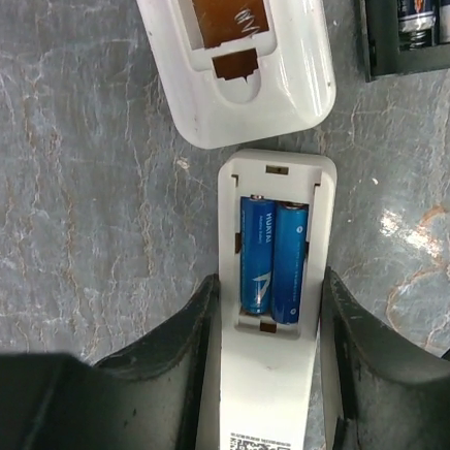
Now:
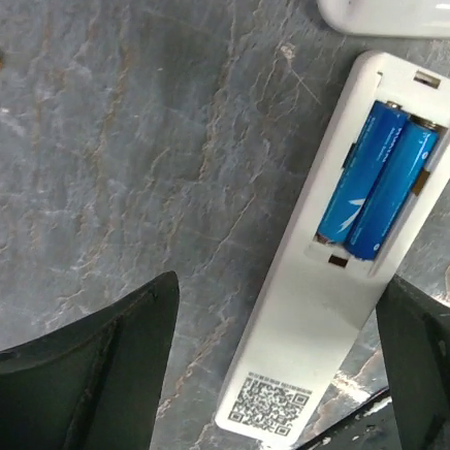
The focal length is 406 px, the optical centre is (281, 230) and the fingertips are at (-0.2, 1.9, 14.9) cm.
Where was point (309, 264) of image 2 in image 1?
[243, 336]
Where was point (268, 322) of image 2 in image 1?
[230, 389]
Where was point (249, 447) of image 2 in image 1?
out of view
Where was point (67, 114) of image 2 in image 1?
[40, 246]
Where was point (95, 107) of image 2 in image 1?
[58, 237]
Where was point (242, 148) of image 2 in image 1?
[174, 244]
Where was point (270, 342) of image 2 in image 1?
[238, 404]
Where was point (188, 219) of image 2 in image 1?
[152, 307]
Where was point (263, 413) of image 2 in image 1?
out of view
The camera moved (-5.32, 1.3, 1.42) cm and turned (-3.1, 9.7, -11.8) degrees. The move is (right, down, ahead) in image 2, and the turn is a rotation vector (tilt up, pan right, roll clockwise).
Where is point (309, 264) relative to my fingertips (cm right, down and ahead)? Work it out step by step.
Same point in image 1: (243, 336)
Lens distortion: small
With the camera's turn undone = (243, 336) rotated by (3.1, -9.7, 11.8) degrees = (154, 299)
Parallax in x = 154 - 309 = -155 px
Pixels from centre = 154 - 281 = -127 px
Depth = (focal length * move right - pixels from centre * move ahead) / parallax = (406 * (-5.32) - (-127) * 1.42) / (-155) = (-2159.92 - (-180.34)) / (-155) = -1979.58 / (-155) = 12.8 cm
Right of the camera = (x - centre x) * depth / focal length = (309 - 281) * 12.8 / 406 = 0.9 cm
Down from the camera = (y - centre y) * depth / focal length = (264 - 230) * 12.8 / 406 = 1.1 cm
Offset = (right, down, depth) - fingertips = (0.9, 1.1, 12.8) - (-0.2, 1.9, 14.9) = (1.1, -0.8, -2.1) cm
Between the fingers? no
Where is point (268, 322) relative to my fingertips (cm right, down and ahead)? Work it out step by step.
Same point in image 1: (230, 389)
Lens distortion: small
With the camera's turn undone = (230, 389) rotated by (3.1, -9.7, 11.8) degrees = (130, 349)
Parallax in x = 130 - 268 = -138 px
Pixels from centre = 130 - 281 = -151 px
Depth = (focal length * move right - pixels from centre * move ahead) / parallax = (406 * (-5.32) - (-151) * 1.42) / (-138) = (-2159.92 - (-214.42)) / (-138) = -1945.5 / (-138) = 14.1 cm
Right of the camera = (x - centre x) * depth / focal length = (268 - 281) * 14.1 / 406 = -0.5 cm
Down from the camera = (y - centre y) * depth / focal length = (322 - 230) * 14.1 / 406 = 3.2 cm
Offset = (right, down, depth) - fingertips = (-0.5, 3.2, 14.1) - (-0.2, 1.9, 14.9) = (-0.3, 1.3, -0.8) cm
Between the fingers? yes
